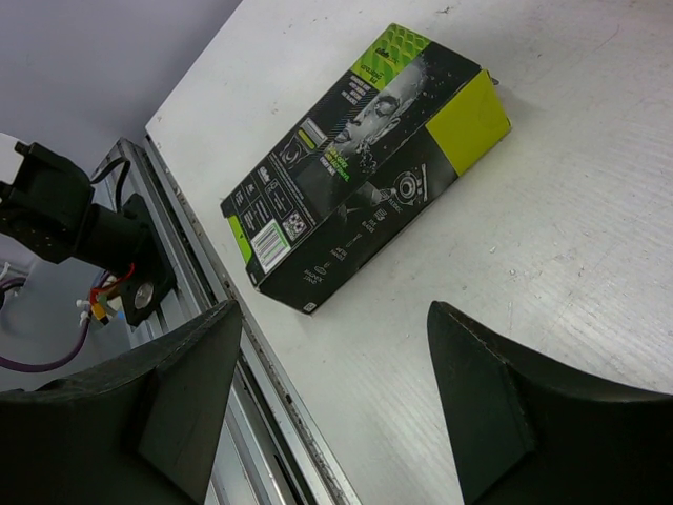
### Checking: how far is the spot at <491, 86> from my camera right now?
The depth of the spot at <491, 86> is 22.5cm.

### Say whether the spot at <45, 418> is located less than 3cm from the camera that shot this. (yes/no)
no

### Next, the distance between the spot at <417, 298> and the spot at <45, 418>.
The spot at <417, 298> and the spot at <45, 418> are 21.3cm apart.

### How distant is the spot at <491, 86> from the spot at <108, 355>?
The Euclidean distance from the spot at <108, 355> to the spot at <491, 86> measures 43.1cm.

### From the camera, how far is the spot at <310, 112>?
In camera coordinates, the spot at <310, 112> has a depth of 29.3cm.

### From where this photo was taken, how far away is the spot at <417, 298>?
From the lens, the spot at <417, 298> is about 24.6cm away.

